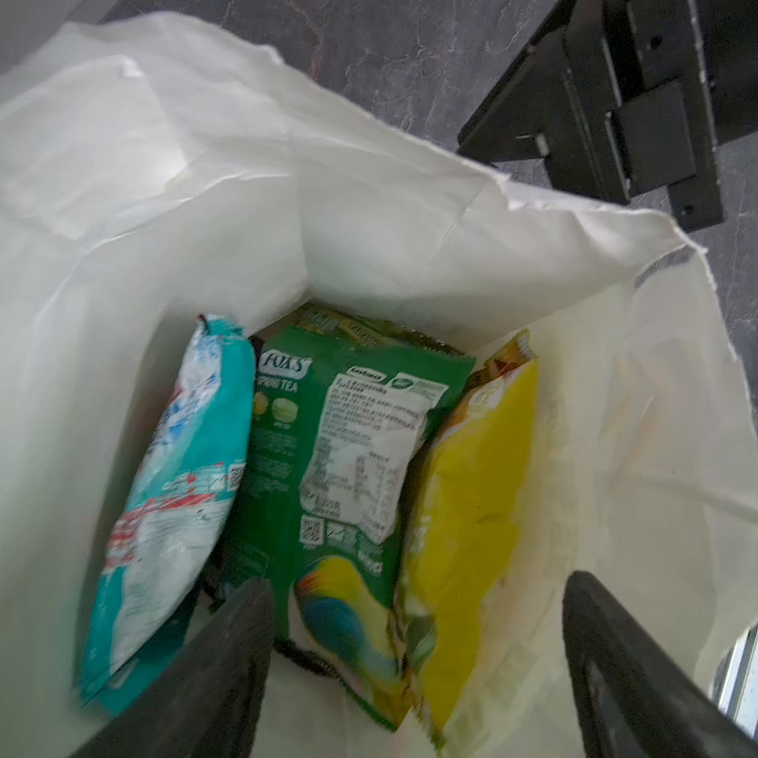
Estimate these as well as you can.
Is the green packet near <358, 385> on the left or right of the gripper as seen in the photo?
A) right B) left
B) left
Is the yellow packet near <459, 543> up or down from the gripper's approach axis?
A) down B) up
A) down
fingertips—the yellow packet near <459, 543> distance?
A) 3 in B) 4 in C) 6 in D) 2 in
A) 3 in
